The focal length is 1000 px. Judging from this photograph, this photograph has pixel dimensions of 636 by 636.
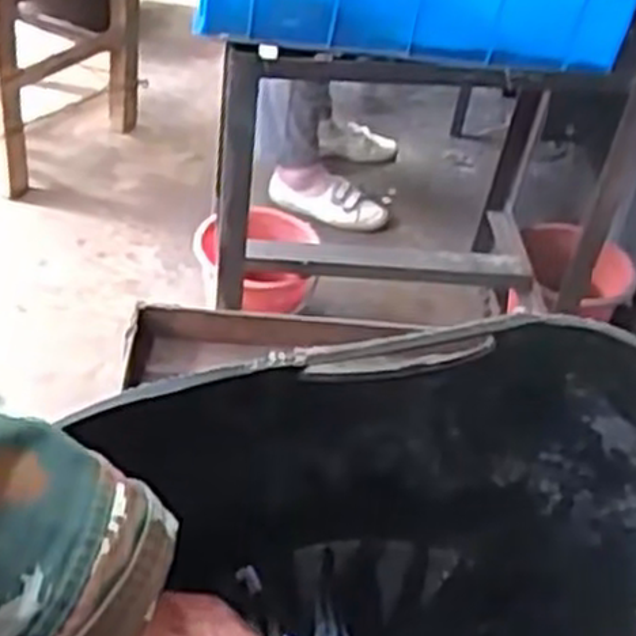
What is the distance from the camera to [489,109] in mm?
2377

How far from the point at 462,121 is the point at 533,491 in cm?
190.4

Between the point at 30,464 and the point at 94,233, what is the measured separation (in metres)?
1.79

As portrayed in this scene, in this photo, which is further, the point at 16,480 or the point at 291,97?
the point at 291,97

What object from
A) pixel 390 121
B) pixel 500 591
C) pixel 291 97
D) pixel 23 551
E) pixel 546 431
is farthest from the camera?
pixel 390 121

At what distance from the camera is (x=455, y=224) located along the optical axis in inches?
85.30

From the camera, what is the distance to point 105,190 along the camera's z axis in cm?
223.7

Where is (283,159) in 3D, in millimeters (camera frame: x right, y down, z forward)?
(-71, -326, 2041)

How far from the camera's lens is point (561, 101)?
6.087ft

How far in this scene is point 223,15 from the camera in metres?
1.22

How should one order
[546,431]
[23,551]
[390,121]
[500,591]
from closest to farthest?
[23,551] → [546,431] → [500,591] → [390,121]

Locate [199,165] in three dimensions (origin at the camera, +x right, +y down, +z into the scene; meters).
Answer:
(-0.264, -0.340, 2.195)

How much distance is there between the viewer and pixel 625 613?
22.41 inches

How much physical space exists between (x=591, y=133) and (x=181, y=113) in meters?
0.90

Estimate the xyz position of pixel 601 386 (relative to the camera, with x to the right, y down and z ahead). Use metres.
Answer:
(0.139, 0.033, 0.505)

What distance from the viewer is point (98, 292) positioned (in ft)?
6.28

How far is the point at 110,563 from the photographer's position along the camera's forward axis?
388 mm

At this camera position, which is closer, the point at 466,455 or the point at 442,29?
the point at 466,455

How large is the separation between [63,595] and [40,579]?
1.1 centimetres

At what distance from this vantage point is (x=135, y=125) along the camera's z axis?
7.330 feet

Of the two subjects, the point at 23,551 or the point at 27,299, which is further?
the point at 27,299

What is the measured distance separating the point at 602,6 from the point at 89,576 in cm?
98.2

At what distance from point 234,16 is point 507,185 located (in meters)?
0.75
